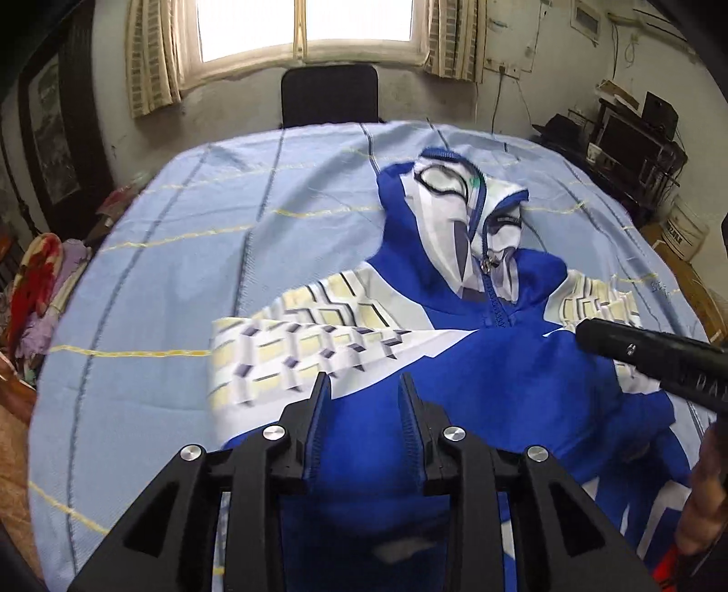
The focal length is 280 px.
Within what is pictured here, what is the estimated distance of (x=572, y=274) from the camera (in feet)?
0.692

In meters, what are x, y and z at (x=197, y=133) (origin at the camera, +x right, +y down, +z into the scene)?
(-0.798, -0.843, 0.958)

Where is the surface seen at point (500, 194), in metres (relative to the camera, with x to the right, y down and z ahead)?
(0.158, -0.136, 0.281)

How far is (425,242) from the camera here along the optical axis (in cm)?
21.2

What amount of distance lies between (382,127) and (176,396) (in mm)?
546

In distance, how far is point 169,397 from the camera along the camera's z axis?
6.15 inches

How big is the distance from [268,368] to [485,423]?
0.123 meters

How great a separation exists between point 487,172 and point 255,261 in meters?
0.385

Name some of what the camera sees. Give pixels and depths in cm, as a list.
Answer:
- blue hoodie (478,364): 15.4 cm
- striped sheet (181,254): 24.8 cm

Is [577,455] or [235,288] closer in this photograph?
[577,455]

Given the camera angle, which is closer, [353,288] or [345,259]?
[353,288]

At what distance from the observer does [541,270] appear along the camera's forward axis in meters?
0.207

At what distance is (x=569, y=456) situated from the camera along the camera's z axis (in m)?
0.118

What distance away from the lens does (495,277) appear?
0.708ft

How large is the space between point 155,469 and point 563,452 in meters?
0.257

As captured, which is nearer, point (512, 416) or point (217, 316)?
point (512, 416)

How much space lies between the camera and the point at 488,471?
0.060 meters

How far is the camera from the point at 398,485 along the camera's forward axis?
4.17 inches
